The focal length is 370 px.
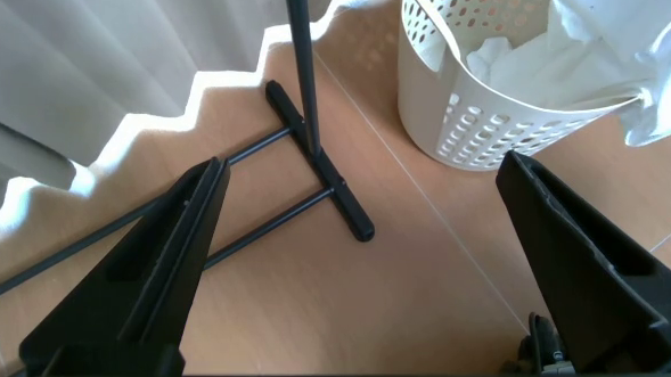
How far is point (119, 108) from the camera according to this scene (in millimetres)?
783

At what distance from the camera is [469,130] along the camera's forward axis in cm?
59.1

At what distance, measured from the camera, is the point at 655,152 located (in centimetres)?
81.5

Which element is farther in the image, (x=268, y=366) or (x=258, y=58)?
(x=258, y=58)

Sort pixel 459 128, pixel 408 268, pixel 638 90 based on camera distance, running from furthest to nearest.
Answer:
1. pixel 408 268
2. pixel 459 128
3. pixel 638 90

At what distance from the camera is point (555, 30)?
1.912ft

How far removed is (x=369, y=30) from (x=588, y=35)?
495mm

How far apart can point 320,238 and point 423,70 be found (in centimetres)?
37.7

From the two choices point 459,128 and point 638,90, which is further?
point 459,128

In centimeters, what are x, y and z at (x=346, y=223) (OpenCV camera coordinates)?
(2.2, 7.0, 76.4)

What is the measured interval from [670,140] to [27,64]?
124.3 centimetres

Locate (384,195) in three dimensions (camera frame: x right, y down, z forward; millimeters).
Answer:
(101, 13, 784)

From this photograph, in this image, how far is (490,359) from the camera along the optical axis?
68.1cm

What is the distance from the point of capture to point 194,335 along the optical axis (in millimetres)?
700

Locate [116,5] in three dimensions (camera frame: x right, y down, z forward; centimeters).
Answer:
(-34.3, -28.8, 58.0)

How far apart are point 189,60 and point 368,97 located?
1.305 feet

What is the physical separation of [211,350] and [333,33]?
746 millimetres

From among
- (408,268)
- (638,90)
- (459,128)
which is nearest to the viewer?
(638,90)

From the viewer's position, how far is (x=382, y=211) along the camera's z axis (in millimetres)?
773

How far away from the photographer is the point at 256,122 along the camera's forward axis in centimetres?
83.6

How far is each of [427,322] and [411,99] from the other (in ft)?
1.351

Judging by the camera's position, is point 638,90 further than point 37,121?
No

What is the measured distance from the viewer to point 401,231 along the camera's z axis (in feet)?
2.488
